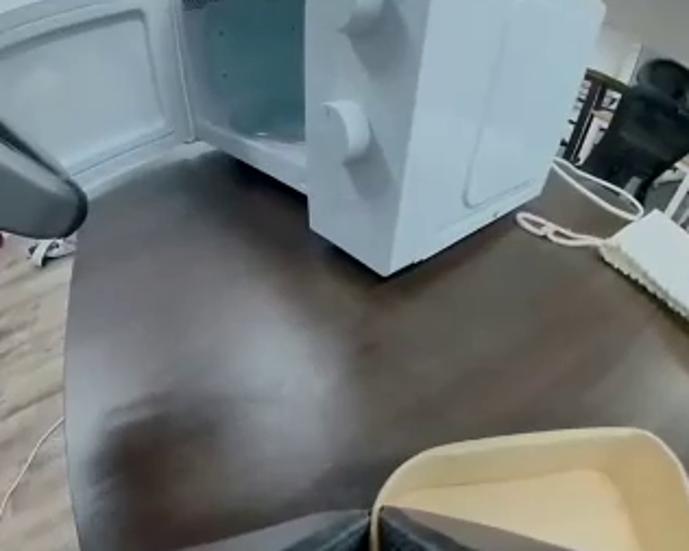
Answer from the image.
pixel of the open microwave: (426, 59)
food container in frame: Y
